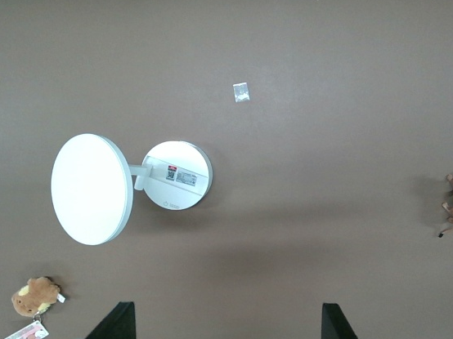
The brown plush at (35,297) measures 2.2 inches across.
In real life, the brown plush at (35,297) is about 3.2 inches long.
Measured in 3D, the distance from the brown plush at (35,297) to the white round-based stand at (91,179) is 15.7 inches.
